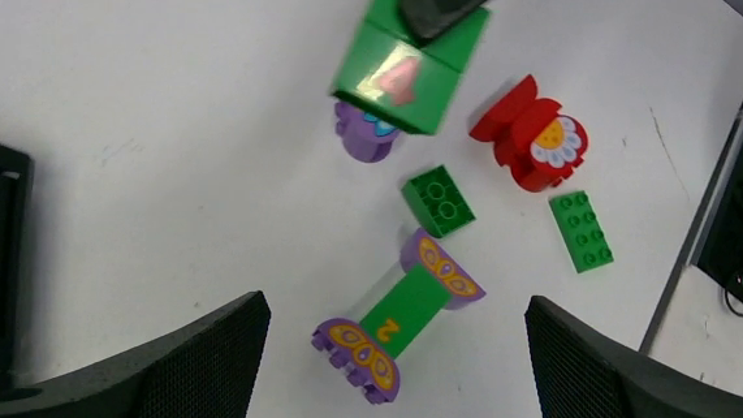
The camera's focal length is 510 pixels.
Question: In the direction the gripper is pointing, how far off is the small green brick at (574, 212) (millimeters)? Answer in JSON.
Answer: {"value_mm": 202}

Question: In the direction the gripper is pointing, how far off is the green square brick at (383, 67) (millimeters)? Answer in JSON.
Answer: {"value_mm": 43}

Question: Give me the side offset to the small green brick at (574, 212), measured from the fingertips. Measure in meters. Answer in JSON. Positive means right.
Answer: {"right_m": 0.132}

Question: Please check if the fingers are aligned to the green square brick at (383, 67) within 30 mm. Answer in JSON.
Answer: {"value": false}

